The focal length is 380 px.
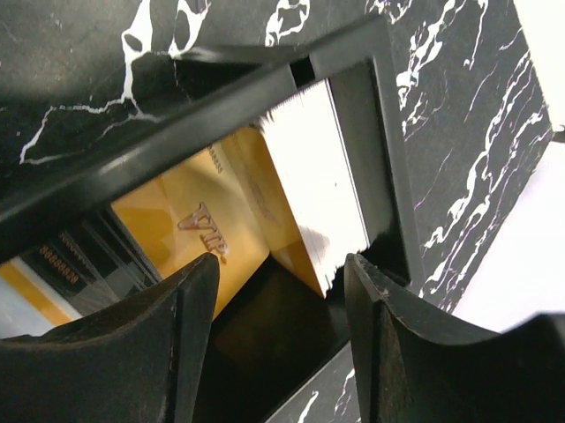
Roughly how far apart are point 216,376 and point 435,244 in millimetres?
233

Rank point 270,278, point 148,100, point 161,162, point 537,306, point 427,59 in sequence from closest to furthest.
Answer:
point 161,162
point 148,100
point 270,278
point 427,59
point 537,306

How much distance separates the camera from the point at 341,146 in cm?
14.5

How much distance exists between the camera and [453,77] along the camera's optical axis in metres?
0.263

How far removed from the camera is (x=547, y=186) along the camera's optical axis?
1.393ft

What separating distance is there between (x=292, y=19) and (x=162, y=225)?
11.2 cm

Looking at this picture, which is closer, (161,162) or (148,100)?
(161,162)

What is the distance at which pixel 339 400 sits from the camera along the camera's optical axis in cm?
31.6

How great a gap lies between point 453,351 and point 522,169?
405 mm

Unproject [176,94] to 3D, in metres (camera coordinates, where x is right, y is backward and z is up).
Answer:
(-0.042, -0.153, 0.046)

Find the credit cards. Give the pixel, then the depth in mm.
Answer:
[189,220], 161 mm

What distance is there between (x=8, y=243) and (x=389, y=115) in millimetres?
109

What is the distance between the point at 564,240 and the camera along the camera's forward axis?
389mm

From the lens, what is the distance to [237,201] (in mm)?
176

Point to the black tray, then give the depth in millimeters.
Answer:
(370, 132), 132 millimeters

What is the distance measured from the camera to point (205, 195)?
0.164m

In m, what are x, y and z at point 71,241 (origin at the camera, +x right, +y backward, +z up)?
(-0.074, -0.137, -0.010)

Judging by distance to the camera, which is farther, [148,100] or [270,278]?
[270,278]

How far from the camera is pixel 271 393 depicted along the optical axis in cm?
14.7
